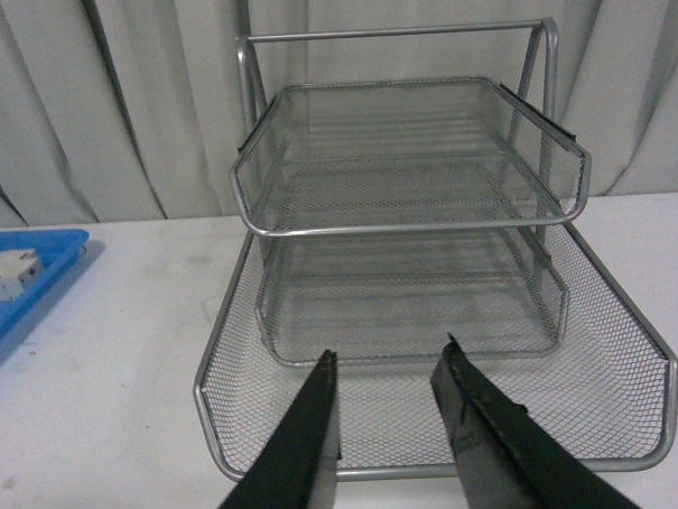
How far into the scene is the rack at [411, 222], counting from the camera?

Its depth is about 32.0 centimeters.

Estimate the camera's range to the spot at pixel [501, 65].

Approximately 54.2 centimeters.

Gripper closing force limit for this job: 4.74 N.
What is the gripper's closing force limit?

The closing force limit is 4.74 N.

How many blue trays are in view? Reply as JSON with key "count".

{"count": 1}

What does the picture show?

A silver wire-mesh rack with tiered baskets stands on a white table in front of pale curtains, with a blue tray at the left and dark gripper fingers at the bottom.

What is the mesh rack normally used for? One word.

Storage

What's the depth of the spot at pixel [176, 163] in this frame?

Estimated at 61.5 centimeters.

